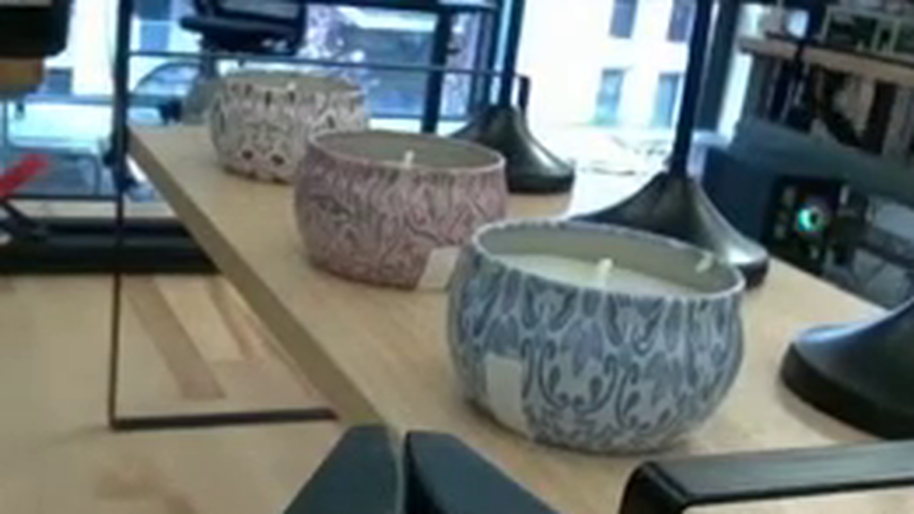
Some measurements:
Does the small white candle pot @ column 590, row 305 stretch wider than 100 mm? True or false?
false

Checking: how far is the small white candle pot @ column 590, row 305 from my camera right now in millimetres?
220 mm

